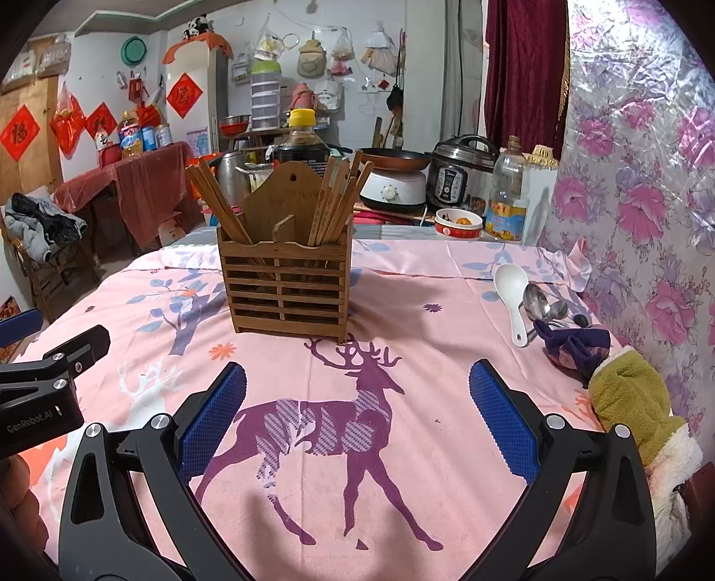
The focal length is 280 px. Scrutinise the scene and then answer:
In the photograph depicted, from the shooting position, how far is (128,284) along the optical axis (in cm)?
40.9

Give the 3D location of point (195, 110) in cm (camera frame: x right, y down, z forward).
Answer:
(-141.4, -151.8, 170.7)

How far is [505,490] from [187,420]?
21.5cm

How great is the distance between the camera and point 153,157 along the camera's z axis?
130.1cm

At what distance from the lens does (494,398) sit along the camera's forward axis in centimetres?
8.4

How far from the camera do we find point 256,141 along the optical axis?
1883mm

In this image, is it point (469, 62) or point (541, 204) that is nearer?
point (541, 204)

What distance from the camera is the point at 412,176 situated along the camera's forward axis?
0.808 m

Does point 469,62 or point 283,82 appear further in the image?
point 283,82

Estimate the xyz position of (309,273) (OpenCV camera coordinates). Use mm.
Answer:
(-51, -12, 282)

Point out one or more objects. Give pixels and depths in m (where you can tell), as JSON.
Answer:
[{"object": "small bowl", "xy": [458, 222]}, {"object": "dark purple cloth", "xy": [574, 347], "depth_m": 0.220}, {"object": "soy sauce bottle", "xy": [302, 141], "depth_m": 0.299}, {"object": "slatted wooden utensil holder", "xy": [288, 286], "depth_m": 0.291}, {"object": "white ladle-style spoon", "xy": [512, 297], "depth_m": 0.395}]

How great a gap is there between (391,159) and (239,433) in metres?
0.770

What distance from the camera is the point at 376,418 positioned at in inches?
8.58

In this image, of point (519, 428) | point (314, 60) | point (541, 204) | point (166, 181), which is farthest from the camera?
point (314, 60)

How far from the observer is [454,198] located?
2.625 ft

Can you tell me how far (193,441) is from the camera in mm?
60

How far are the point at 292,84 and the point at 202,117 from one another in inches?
32.79

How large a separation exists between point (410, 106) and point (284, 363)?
86.43 inches
